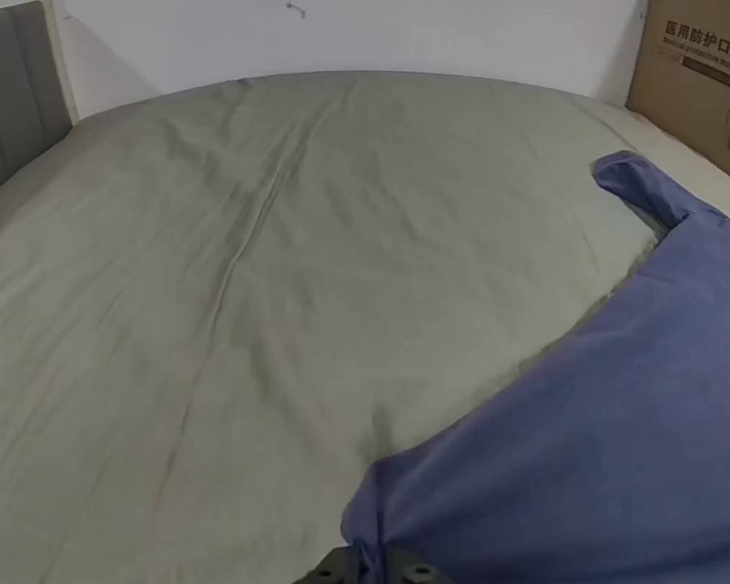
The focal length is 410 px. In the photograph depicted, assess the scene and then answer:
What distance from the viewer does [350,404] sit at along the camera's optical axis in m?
0.182

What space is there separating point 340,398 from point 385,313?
0.064 metres

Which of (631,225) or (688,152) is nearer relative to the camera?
(631,225)

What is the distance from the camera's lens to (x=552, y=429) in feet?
0.485

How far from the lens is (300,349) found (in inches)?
8.23

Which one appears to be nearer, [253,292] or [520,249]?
[253,292]

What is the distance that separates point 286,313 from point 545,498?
16.5 centimetres

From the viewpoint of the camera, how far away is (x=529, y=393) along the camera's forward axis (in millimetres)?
159

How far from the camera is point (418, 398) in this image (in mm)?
184

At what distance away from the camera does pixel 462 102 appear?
2.220 ft

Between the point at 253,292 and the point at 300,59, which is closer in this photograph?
the point at 253,292

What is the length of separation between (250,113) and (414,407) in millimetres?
575

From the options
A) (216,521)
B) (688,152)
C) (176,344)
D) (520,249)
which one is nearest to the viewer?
(216,521)

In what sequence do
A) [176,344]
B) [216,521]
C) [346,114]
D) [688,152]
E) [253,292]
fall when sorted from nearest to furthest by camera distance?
[216,521] < [176,344] < [253,292] < [346,114] < [688,152]

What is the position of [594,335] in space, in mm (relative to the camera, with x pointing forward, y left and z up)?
(200, -125, -19)

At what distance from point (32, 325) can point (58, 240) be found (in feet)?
0.432

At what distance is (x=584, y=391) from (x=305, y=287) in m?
0.166

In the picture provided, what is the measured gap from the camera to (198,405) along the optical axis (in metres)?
0.180

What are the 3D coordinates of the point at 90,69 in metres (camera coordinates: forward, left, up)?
(0.812, 0.682, 0.613)

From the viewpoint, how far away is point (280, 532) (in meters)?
0.134

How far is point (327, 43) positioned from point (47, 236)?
81.4cm

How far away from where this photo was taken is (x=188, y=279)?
259mm

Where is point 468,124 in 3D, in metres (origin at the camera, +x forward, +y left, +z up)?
(0.553, -0.145, 0.246)
